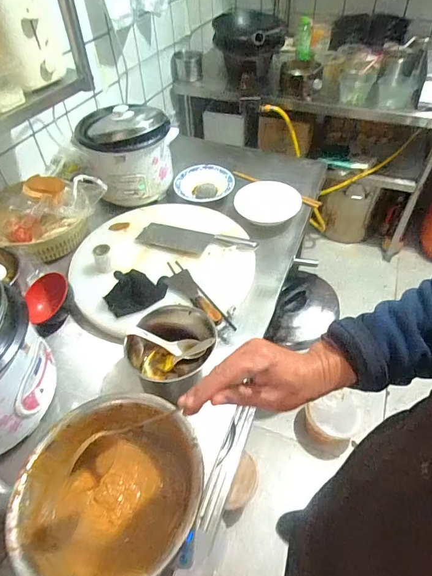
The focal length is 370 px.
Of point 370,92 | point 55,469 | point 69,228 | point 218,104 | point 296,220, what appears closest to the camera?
point 55,469

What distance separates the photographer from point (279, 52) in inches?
66.30

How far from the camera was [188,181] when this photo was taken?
3.506ft

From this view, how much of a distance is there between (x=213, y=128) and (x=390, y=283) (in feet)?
3.848

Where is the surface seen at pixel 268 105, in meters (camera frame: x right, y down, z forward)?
(0.211, -0.741, 1.483)

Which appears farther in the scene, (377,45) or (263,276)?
(377,45)

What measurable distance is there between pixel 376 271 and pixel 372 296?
0.169 meters

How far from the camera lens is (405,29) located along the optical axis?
5.548 ft

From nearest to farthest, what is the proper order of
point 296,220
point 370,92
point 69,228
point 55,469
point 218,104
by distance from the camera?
point 55,469
point 69,228
point 296,220
point 370,92
point 218,104

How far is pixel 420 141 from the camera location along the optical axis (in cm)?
150.7

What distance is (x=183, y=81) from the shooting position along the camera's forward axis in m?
1.540

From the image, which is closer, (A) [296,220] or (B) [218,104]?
(A) [296,220]

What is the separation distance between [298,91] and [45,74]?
1.083 metres

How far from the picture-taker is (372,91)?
58.55 inches

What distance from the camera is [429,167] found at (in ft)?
5.051

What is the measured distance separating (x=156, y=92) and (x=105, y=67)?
12.78 inches

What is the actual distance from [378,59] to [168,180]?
126.6 centimetres

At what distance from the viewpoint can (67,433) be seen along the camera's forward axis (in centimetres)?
54.8

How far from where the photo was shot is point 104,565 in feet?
1.616

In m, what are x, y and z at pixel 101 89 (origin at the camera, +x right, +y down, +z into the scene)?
(-0.380, -0.659, 1.225)

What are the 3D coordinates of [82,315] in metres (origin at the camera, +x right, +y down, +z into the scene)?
(-0.276, 0.056, 0.786)

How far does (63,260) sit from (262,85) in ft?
3.922

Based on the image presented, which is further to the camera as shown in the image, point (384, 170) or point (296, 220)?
point (384, 170)
